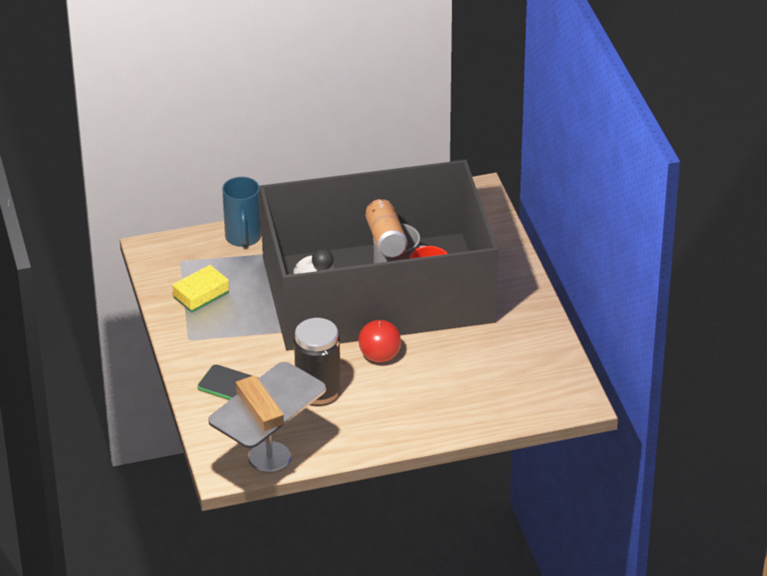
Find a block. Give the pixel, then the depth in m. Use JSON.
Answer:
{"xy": [260, 403], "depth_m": 4.509}

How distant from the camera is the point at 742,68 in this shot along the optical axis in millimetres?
7004

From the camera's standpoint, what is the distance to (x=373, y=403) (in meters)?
4.730

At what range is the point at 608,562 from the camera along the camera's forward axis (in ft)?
16.834

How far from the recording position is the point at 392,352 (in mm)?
4778

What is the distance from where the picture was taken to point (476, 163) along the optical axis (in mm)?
6712

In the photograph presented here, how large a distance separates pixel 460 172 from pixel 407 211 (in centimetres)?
12.3

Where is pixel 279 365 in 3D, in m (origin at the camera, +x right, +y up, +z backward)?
(-0.176, -0.131, -4.612)

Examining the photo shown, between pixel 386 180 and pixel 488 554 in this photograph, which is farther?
pixel 488 554

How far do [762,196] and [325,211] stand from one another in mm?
1927

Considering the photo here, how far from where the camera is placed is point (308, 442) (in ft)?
15.285

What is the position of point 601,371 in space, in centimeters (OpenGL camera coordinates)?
(39.3, -15.1, -494.6)

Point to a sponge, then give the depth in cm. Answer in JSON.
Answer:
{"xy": [201, 289], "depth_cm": 491.2}

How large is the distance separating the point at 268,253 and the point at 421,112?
2.406 ft

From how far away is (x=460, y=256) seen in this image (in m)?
4.771

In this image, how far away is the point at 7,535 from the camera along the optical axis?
5.762 m

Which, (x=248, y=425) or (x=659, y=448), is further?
(x=659, y=448)

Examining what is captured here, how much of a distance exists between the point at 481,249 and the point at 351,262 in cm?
26.2

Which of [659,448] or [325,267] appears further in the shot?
[659,448]
